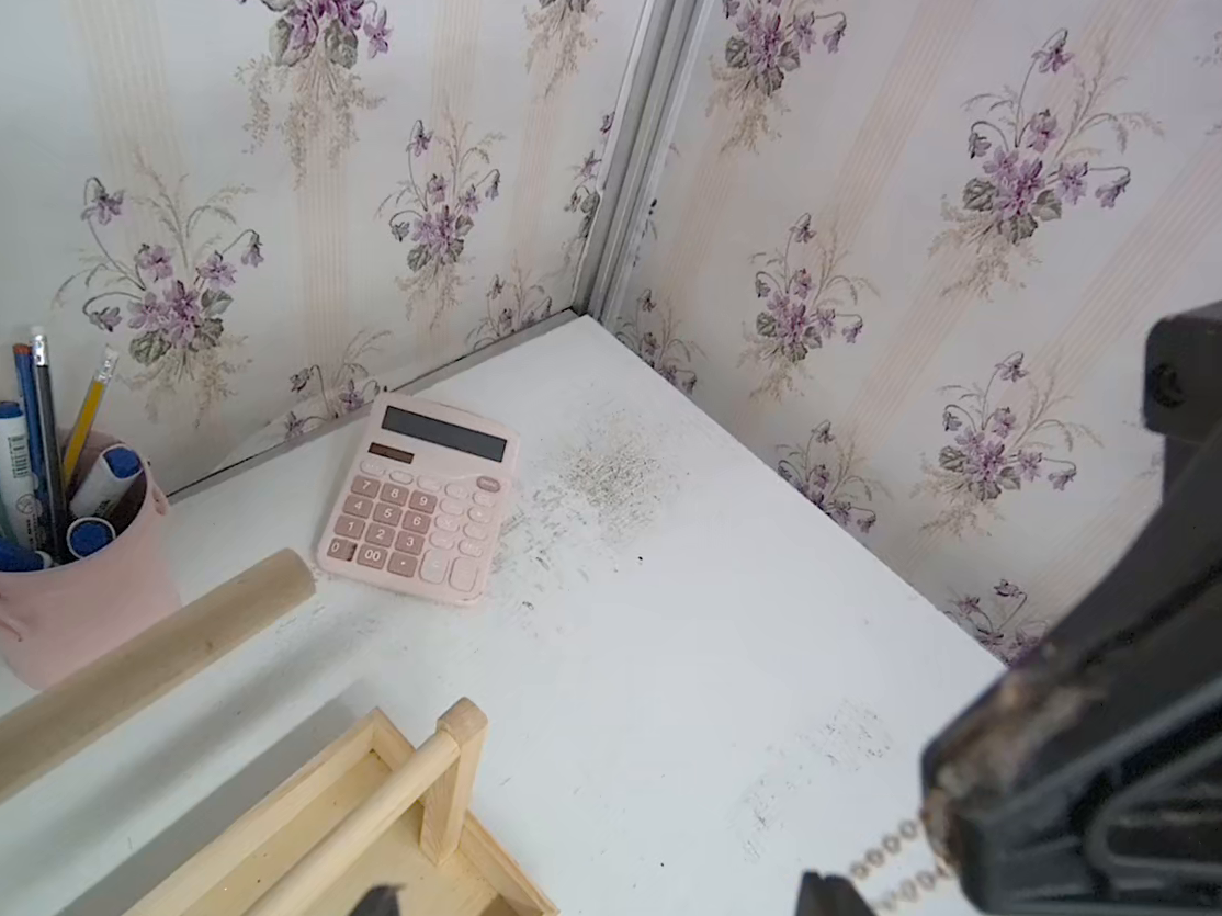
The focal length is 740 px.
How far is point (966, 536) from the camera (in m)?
0.693
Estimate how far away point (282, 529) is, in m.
0.532
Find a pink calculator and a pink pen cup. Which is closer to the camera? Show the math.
Pink calculator: at (410, 535), depth ≈ 53.8 cm
Pink pen cup: at (59, 618), depth ≈ 37.5 cm
Compare the depths: 37.5 < 53.8
Closer to the camera: pink pen cup
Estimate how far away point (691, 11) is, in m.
0.634
